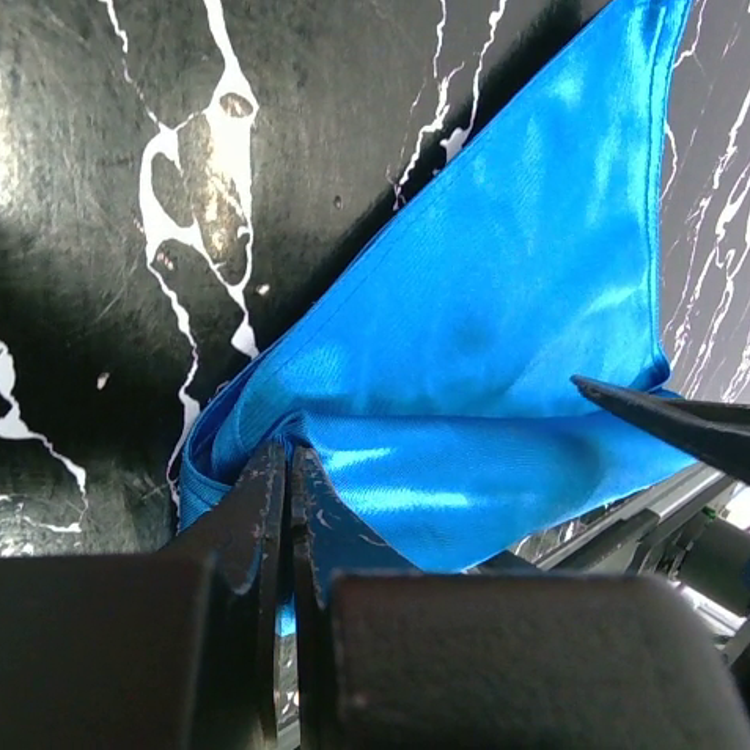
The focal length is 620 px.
Does the hand's line of travel pass the blue cloth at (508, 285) at a distance of 40 millimetres or less?
Answer: No.
what's the forward distance to the blue cloth from the fingertips along the gripper's pointing direction
Use millimetres. No need to be exact.
Answer: 65
